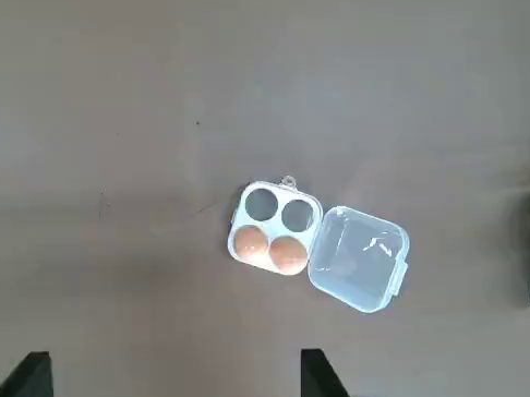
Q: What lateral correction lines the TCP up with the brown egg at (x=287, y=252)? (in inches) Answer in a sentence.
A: The lateral shift required before the jaws line up with the brown egg at (x=287, y=252) is 4.1 in to the right.
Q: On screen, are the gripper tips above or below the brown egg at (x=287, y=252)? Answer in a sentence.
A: The gripper tips appear below the brown egg at (x=287, y=252) in the camera image.
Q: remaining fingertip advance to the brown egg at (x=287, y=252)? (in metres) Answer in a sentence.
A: Looking down the gripper's axis, the fingertips are behind the brown egg at (x=287, y=252) by 0.329 m.
